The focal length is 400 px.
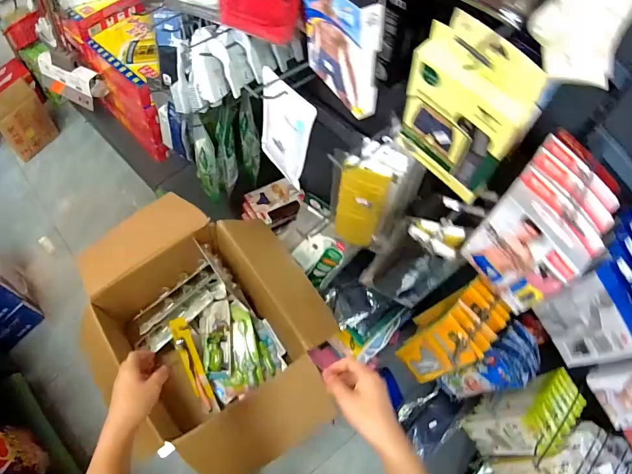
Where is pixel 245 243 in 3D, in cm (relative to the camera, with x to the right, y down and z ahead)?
(-15.2, 1.3, 85.7)

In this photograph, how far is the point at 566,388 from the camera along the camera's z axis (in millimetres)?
658

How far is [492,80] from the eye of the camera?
1.221 feet

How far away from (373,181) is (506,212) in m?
0.23

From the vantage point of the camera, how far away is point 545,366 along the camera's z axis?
2.503 ft

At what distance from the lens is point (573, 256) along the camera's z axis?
424mm

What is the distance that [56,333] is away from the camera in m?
1.17

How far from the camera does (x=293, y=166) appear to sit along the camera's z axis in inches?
29.50

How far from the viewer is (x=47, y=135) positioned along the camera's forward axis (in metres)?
1.53

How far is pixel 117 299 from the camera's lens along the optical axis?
2.531 feet

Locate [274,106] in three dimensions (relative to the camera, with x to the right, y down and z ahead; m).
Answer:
(-0.067, -0.232, 0.691)

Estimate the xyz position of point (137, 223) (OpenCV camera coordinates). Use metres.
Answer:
(-0.403, -0.035, 0.852)

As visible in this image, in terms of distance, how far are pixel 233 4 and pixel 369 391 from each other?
57.9cm

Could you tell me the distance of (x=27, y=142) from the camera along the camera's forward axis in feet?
4.62
